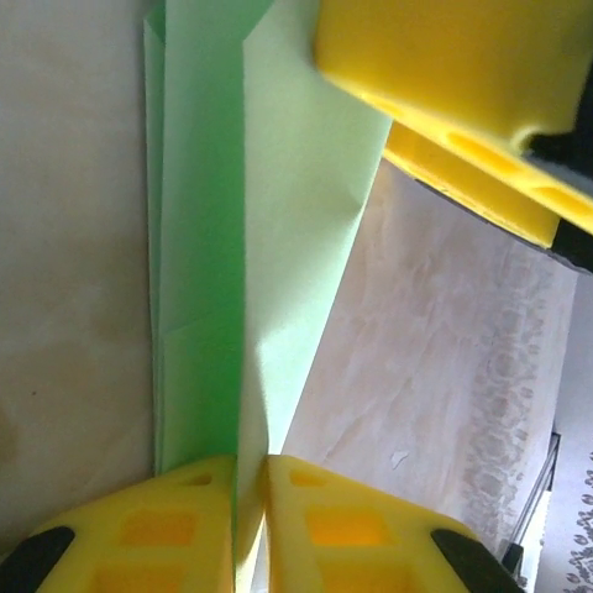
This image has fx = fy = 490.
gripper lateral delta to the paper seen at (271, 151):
0.3 cm right
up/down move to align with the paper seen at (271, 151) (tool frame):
5.9 cm up
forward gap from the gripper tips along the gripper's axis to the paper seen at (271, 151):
1.4 cm
